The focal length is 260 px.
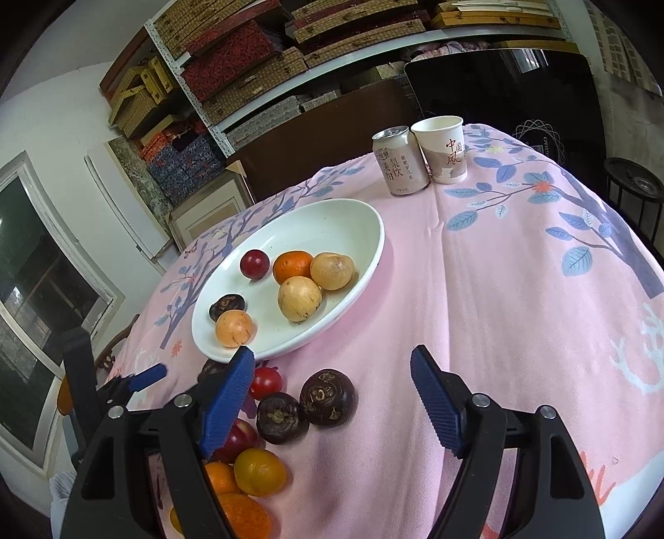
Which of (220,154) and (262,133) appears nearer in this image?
(262,133)

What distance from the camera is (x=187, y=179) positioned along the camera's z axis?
1.280 m

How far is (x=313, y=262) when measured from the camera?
9.51 inches

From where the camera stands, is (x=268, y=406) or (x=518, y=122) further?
(x=518, y=122)

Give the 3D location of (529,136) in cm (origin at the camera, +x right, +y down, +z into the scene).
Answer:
(82.5, -61.8, 70.6)

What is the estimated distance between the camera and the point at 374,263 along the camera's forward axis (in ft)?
0.696

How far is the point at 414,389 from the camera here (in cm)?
15.6

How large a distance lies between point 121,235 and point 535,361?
1.685 metres

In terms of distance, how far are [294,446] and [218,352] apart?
123 millimetres

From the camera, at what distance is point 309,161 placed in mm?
1079

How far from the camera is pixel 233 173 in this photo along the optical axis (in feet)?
3.660

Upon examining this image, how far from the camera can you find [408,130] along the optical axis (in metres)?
0.287

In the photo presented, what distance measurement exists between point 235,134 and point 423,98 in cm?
90.0

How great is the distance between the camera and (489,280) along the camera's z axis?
0.180 meters

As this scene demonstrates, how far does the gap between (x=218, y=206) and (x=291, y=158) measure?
0.474 m

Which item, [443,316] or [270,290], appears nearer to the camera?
[443,316]

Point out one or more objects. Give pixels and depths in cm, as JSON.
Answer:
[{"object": "pink cloth", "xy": [518, 290], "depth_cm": 15.8}, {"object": "can", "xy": [400, 162], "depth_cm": 30.4}, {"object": "glossy white oval plate", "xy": [365, 231], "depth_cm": 28.4}]

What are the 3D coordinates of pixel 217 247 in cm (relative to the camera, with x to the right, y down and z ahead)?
(-26.0, -7.8, 52.6)
